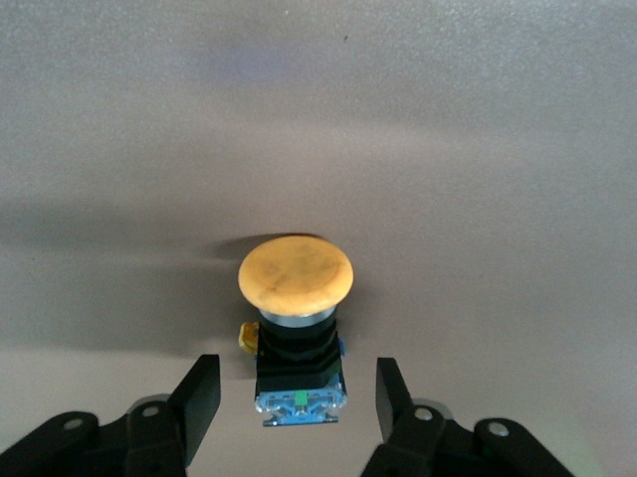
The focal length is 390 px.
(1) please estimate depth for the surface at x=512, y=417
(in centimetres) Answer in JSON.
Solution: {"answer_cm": 21.7}
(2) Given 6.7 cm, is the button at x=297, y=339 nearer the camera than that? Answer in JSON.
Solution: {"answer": false}
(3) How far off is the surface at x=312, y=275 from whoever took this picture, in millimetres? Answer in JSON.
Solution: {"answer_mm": 124}
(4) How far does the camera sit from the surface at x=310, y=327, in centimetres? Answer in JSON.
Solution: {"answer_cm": 12.9}
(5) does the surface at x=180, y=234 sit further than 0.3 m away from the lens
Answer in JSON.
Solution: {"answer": false}
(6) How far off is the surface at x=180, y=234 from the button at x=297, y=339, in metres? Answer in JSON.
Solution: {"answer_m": 0.057}
